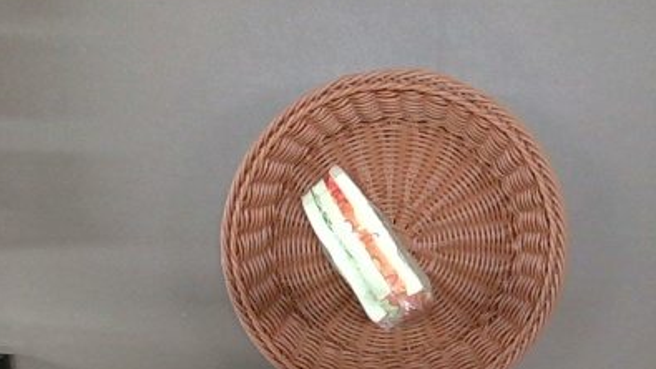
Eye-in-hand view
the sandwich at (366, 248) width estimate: 5 cm.
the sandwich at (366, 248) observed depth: 50 cm.
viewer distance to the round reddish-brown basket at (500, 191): 58 cm.
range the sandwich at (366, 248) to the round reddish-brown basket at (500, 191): 15 cm.
